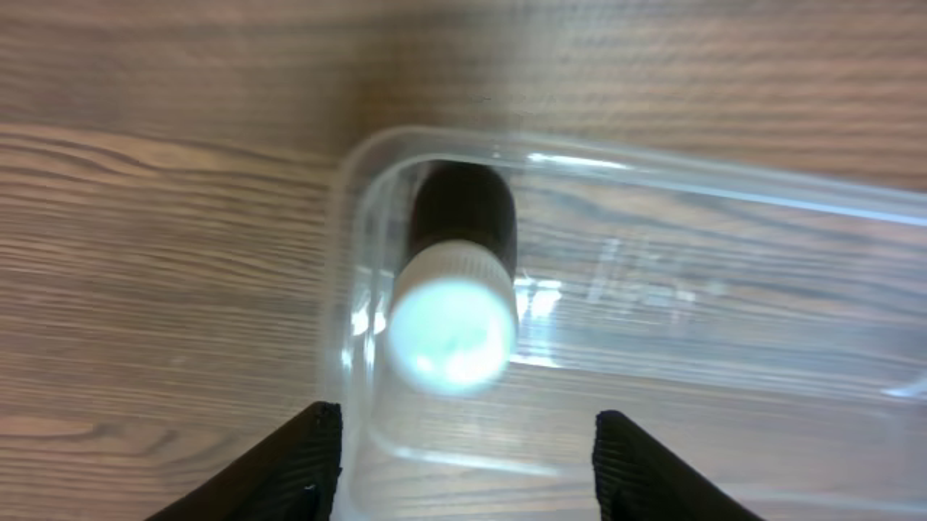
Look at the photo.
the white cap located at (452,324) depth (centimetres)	10.0
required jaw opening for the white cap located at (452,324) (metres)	0.027
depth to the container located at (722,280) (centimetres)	22.7
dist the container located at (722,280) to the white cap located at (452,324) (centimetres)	18.0
